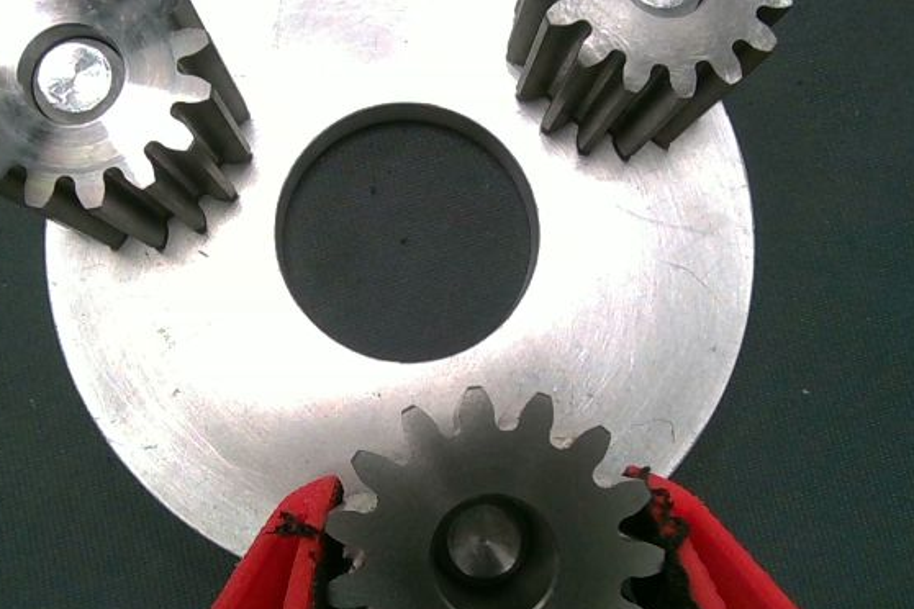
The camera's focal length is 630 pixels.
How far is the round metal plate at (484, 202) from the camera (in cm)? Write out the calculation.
Real size ≈ 13.4 cm
Endpoints: (49, 281), (739, 156)
Size in the image = √((739 - 49)² + (281 - 156)²) = 701 px
Distance = focal length · real size / size in the image = 630 · 13.4 / 701 = 12.0 cm
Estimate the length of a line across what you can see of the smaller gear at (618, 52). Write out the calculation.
Real size ≈ 4.4 cm
Endpoints: (508, 52), (770, 52)
Size in the image = 770 - 508 = 262 px
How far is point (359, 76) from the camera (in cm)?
12.1
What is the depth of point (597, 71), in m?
0.099
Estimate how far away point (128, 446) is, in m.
0.114
